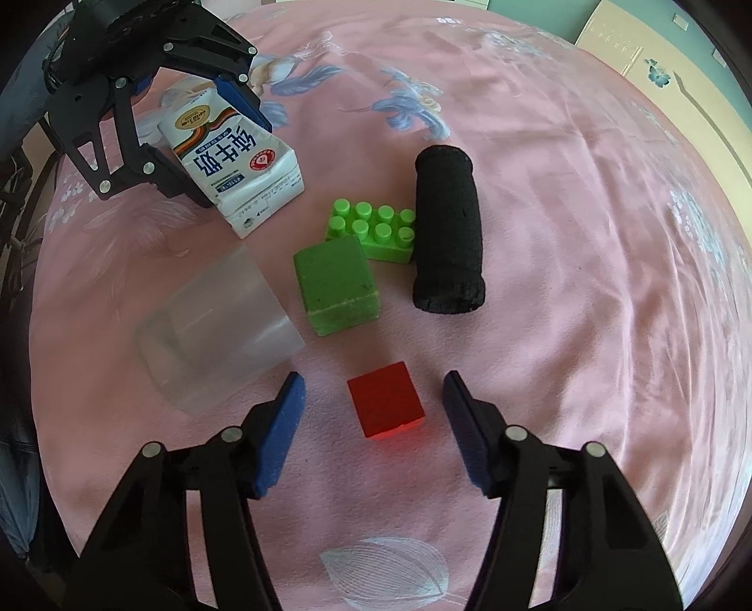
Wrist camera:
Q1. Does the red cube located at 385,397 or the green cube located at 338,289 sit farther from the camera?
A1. The green cube.

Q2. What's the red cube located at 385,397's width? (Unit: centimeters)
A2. About 2.0 centimeters.

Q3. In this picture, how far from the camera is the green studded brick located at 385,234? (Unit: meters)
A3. About 0.129 meters.

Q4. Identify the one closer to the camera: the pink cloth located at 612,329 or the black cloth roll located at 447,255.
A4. The black cloth roll.

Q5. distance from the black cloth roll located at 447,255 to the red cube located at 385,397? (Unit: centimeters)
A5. About 6.4 centimeters.

